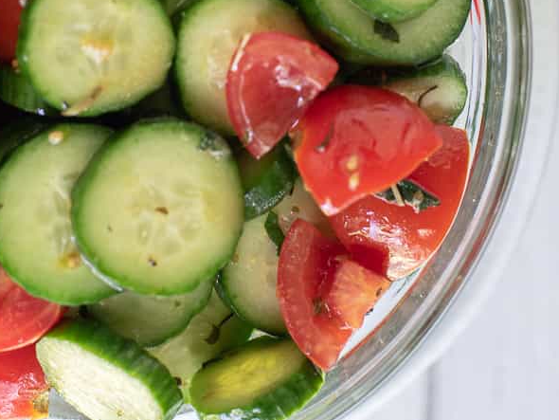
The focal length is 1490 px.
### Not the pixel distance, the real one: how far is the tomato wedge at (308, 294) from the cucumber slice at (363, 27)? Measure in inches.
2.3

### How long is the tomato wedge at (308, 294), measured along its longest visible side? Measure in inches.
1.3

